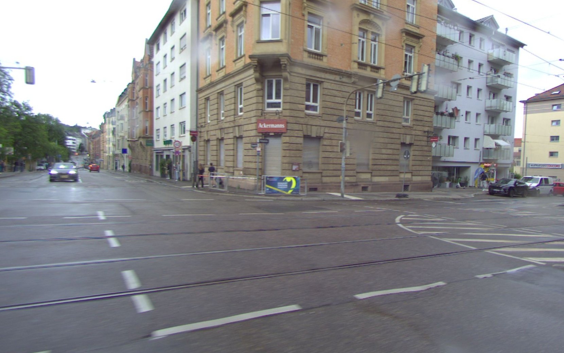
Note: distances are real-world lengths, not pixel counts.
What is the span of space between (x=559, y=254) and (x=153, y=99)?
46646 mm

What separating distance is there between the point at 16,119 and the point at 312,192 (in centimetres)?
6306

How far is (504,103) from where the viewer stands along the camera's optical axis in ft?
124

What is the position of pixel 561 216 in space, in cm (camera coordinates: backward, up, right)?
(-1210, -144, 1048)

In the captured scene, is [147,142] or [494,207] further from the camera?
[147,142]

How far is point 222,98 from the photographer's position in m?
24.3

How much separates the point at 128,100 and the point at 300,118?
50430 millimetres

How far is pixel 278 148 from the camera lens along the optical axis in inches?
797

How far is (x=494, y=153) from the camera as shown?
37227 mm

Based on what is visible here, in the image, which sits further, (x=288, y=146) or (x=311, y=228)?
(x=288, y=146)

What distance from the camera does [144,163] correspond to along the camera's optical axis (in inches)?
2047

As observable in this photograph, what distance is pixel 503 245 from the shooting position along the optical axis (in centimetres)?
683

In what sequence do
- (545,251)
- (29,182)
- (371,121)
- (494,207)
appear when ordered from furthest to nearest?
(371,121)
(29,182)
(494,207)
(545,251)

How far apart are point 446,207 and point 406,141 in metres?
12.9

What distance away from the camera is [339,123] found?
21788 mm

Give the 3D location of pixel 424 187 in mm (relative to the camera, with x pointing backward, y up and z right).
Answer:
(-26855, -855, 11619)

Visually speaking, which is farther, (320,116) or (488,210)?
(320,116)

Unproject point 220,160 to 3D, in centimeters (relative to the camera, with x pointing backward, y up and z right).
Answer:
(-2573, 117, -469)

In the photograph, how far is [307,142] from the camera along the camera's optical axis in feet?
69.0

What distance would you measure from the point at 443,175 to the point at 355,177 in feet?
59.2

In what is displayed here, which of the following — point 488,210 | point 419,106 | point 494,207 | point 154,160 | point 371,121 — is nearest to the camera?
point 488,210

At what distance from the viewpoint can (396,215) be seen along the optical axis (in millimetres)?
10635

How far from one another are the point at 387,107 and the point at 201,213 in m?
18.6
